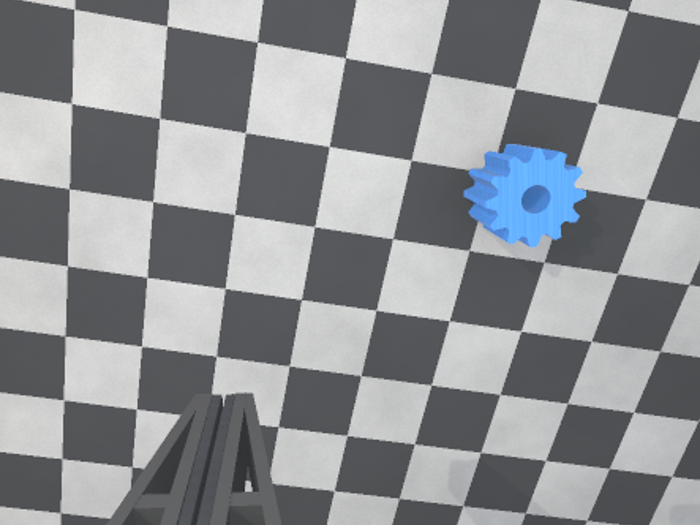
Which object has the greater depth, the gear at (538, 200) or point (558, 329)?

point (558, 329)

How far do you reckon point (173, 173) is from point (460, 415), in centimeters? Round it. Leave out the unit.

19

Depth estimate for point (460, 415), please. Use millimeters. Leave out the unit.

239

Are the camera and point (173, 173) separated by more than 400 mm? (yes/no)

No.

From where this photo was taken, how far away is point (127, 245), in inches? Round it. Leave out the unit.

7

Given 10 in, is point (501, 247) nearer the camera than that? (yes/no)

Yes.

